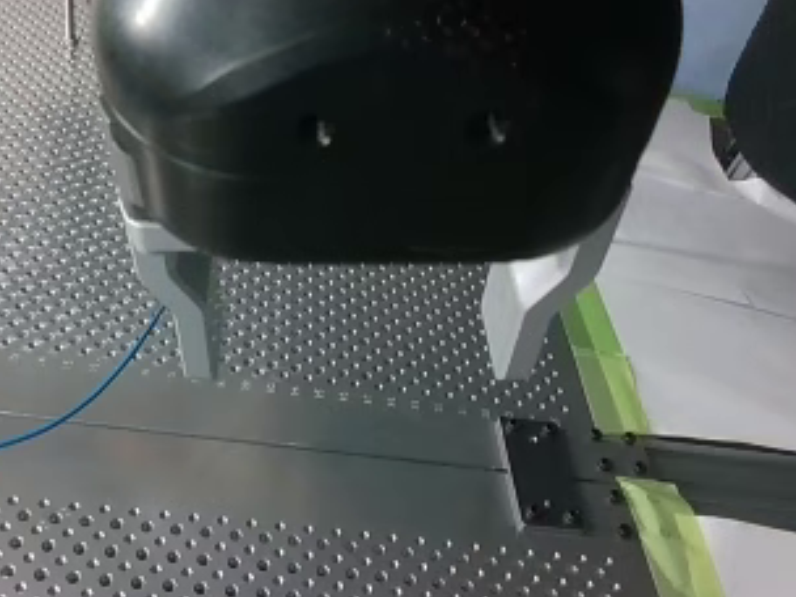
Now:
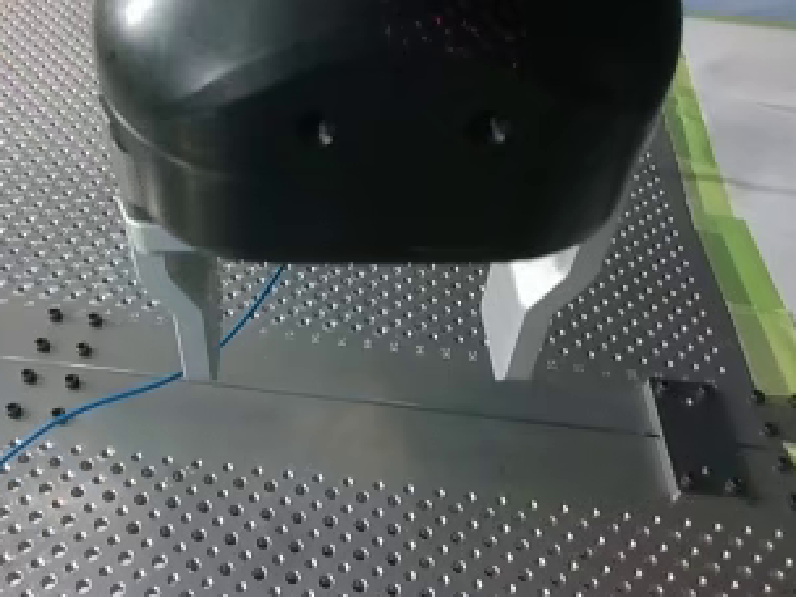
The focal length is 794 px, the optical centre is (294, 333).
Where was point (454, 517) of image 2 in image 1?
[320, 551]
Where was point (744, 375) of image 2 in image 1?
[585, 414]
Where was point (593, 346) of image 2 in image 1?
[451, 387]
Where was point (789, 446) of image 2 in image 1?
[621, 480]
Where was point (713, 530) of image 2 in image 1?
[552, 558]
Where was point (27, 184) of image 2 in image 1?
out of view
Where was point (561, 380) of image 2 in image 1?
[423, 419]
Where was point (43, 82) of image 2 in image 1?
out of view
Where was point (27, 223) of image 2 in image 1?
out of view
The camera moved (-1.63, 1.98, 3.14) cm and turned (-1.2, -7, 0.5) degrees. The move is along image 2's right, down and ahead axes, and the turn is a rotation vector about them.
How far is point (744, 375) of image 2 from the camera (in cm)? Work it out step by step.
In image 1: (585, 414)
Lens distortion: small
Corrected for the turn = (585, 414) rotated by (1.2, 7, -0.5) degrees = (701, 398)
Parallax in x = 701 − 744 = -43 px
Pixels from centre = 701 − 294 = 407 px
Depth = (focal length × move right − pixels from centre × move ahead) / parallax = (794 × (-1.63) − 407 × 3.14) / (-43) = (-1294.22 − 1277.98) / (-43) = -2572.2 / (-43) = 59.8 cm
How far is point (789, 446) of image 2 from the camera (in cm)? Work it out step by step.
In image 1: (621, 480)
Lens distortion: small
Corrected for the turn = (621, 480) rotated by (1.2, 7, -0.5) degrees = (741, 468)
Parallax in x = 741 − 789 = -48 px
Pixels from centre = 741 − 294 = 447 px
Depth = (focal length × move right − pixels from centre × move ahead) / parallax = (794 × (-1.63) − 447 × 3.14) / (-48) = (-1294.22 − 1403.58) / (-48) = -2697.8 / (-48) = 56.2 cm
